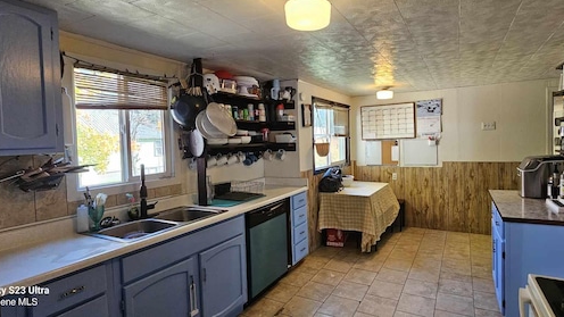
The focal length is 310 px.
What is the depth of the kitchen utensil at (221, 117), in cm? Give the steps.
Endpoints: (207, 105), (235, 133)
Real size ~ 32.6 cm
Size in the image = sqrt((235 - 207)**2 + (133 - 105)**2) = 40 px
Distance from the camera = focal length * real size / size in the image = 310 * 32.6 / 40 = 252.7 cm
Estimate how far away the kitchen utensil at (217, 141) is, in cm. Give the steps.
Endpoints: (206, 141), (228, 141)
Real size ~ 19.4 cm
Size in the image = 228 - 206 = 22 px
Distance from the camera = focal length * real size / size in the image = 310 * 19.4 / 22 = 273.4 cm
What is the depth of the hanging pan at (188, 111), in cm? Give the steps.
Endpoints: (200, 95), (182, 129)
Real size ~ 30.0 cm
Size in the image = sqrt((200 - 182)**2 + (129 - 95)**2) = 38 px
Distance from the camera = focal length * real size / size in the image = 310 * 30.0 / 38 = 244.7 cm
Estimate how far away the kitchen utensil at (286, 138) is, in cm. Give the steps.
Endpoints: (274, 137), (296, 137)
Real size ~ 25.3 cm
Size in the image = 296 - 274 = 22 px
Distance from the camera = focal length * real size / size in the image = 310 * 25.3 / 22 = 356.5 cm
